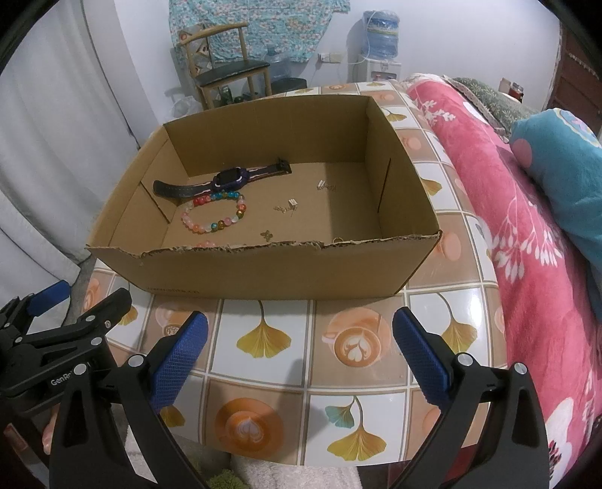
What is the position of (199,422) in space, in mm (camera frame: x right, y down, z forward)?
(-91, 159, 152)

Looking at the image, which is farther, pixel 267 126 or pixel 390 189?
pixel 267 126

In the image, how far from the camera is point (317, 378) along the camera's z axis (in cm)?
17.3

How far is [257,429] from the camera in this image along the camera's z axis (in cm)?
15.0

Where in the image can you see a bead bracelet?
(214, 212)

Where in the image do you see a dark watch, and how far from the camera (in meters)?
[225, 176], 0.305 meters

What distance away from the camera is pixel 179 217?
11.52 inches

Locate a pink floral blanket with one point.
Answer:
(526,271)

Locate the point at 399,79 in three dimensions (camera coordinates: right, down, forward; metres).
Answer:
(0.671, -1.140, 1.135)

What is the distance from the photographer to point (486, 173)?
0.26 meters

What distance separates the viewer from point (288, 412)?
0.519 feet

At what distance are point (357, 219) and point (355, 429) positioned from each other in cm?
22.3

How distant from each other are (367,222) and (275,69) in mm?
1565

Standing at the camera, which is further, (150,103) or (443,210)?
(150,103)

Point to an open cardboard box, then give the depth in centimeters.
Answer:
(263, 267), 14.6 centimeters

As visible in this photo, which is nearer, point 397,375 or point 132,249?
point 397,375

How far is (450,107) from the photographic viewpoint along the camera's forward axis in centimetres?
34.2

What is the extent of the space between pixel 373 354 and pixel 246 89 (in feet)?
5.88

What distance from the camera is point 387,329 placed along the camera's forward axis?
189 millimetres

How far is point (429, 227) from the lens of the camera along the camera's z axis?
0.13m

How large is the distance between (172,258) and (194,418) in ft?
0.49

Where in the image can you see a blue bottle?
(380, 41)
